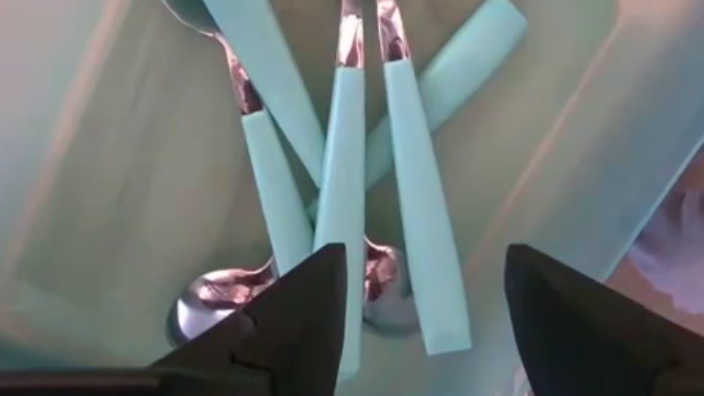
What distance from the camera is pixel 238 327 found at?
0.229ft

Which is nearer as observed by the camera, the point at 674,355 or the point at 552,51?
the point at 674,355

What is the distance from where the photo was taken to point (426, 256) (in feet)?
0.592

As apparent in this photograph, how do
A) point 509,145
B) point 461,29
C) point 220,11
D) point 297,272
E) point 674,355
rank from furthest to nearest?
1. point 509,145
2. point 461,29
3. point 220,11
4. point 297,272
5. point 674,355

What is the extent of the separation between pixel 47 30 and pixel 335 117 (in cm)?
10.5

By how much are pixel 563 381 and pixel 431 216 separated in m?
0.102

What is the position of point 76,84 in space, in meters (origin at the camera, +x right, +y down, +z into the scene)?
(-0.099, -0.041, 0.186)

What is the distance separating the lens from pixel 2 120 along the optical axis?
0.620 feet

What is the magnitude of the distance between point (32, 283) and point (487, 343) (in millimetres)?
197

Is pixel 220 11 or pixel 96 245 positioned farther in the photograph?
pixel 96 245

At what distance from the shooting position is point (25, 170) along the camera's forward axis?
0.196 m

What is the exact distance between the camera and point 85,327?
22.0 cm

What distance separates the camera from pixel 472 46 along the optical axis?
182 mm

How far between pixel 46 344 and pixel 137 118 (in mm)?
107

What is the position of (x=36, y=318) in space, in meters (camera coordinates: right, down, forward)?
(-0.129, 0.049, 0.217)

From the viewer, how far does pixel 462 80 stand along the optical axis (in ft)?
0.611

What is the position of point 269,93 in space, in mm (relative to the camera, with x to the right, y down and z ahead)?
(-28, -36, 173)

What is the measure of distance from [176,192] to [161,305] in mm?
51

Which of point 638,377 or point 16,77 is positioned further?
point 16,77

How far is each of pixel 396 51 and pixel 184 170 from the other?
93 millimetres

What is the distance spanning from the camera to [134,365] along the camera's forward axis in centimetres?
22.8

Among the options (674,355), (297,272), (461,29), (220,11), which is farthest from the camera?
(461,29)

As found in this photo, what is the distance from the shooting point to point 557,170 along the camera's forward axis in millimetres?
211
